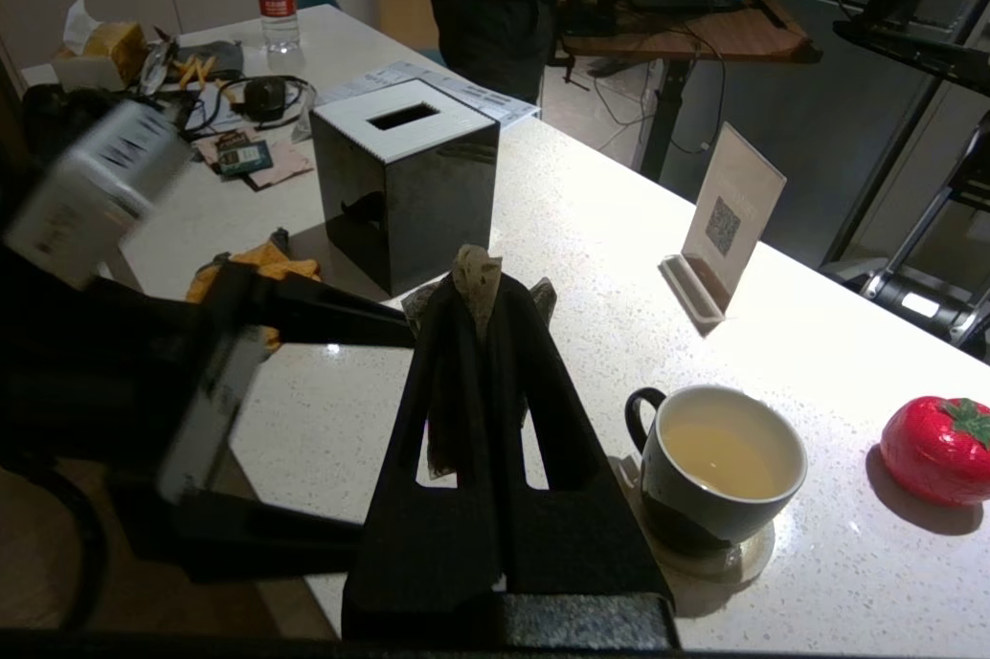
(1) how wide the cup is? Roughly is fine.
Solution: 4 inches.
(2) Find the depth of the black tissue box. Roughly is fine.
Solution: 22 inches.
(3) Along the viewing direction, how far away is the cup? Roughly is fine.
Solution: 14 inches.
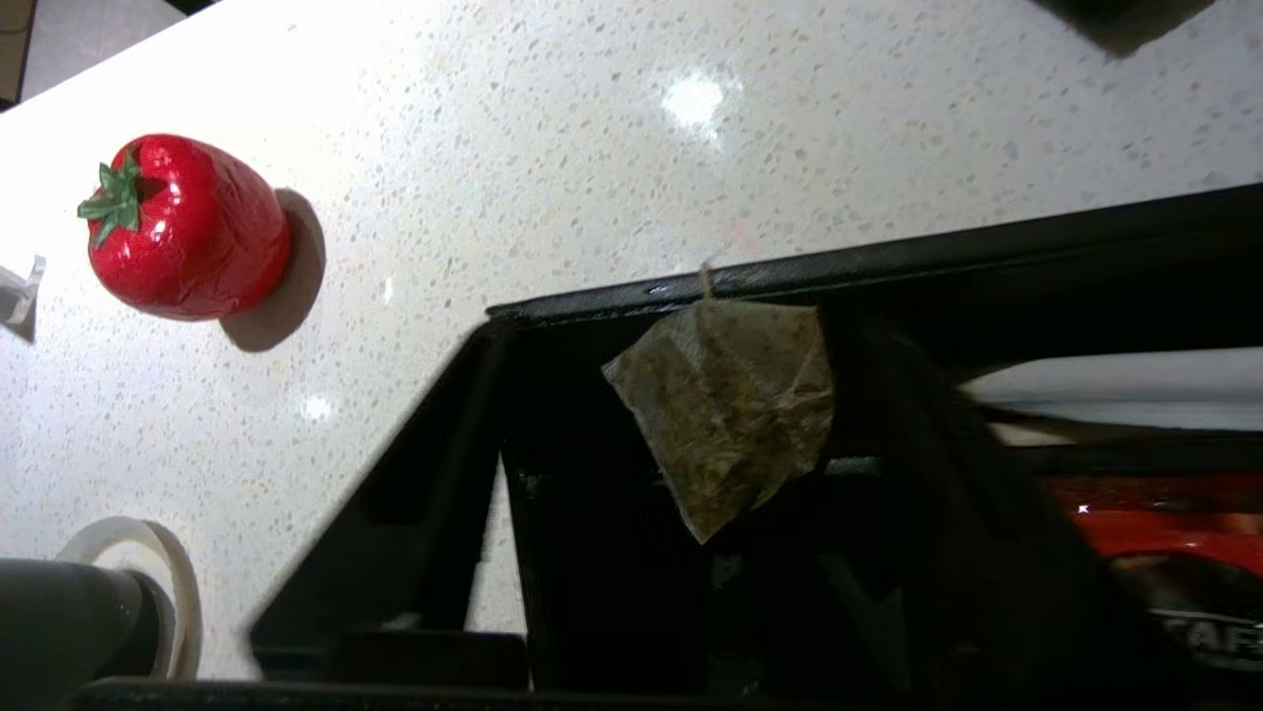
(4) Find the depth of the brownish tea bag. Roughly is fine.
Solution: 4 inches.
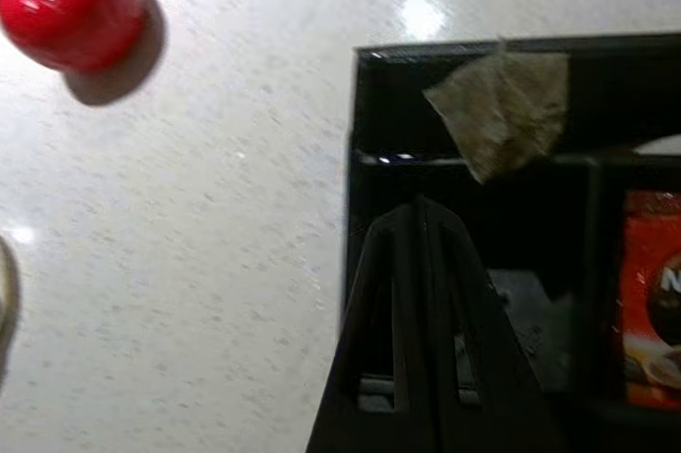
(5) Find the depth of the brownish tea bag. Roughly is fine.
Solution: 7 inches.
